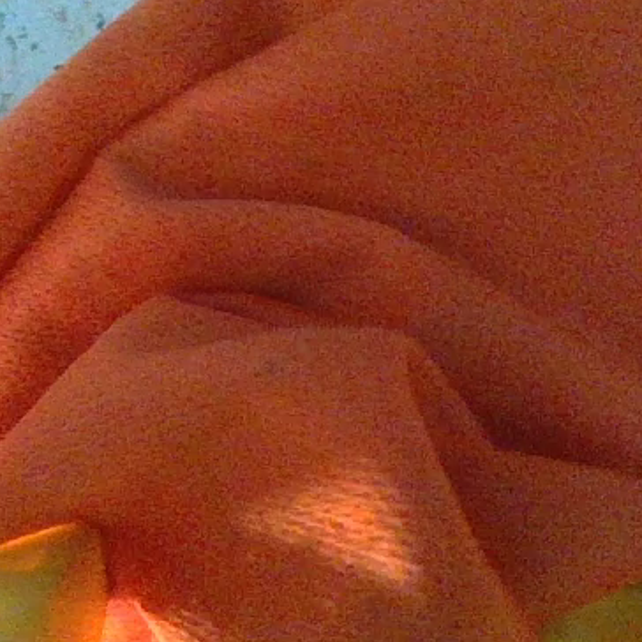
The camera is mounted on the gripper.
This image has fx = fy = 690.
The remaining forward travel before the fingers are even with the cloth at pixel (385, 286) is 15 mm.
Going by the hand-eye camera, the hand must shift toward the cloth up.
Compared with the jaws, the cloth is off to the right.
